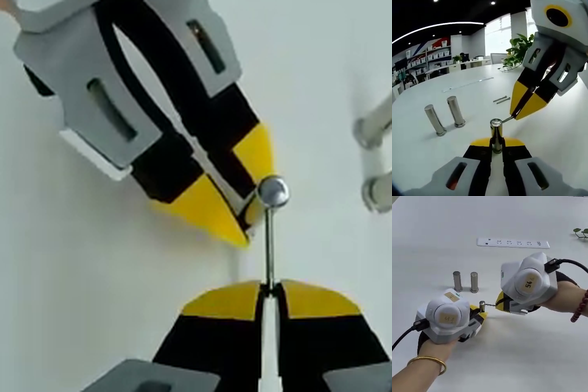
[request] Range to the surface at column 342, row 174?
A. 3.8 centimeters
B. 19.8 centimeters
C. 11.4 centimeters
D. 6.6 centimeters
[reply] B. 19.8 centimeters
[request] Does the camera see the surface at column 263, row 44 from a shorter distance than the surface at column 161, row 220?
A. No
B. Yes
[reply] A. No
[request] How far into the scene is the surface at column 321, row 252, counting from the camera?
A. 35.8 centimeters
B. 25.3 centimeters
C. 12.7 centimeters
D. 18.0 centimeters
[reply] D. 18.0 centimeters
[request] the depth at the surface at column 53, row 263?
A. 16.1 centimeters
B. 34.3 centimeters
C. 7.5 centimeters
[reply] A. 16.1 centimeters
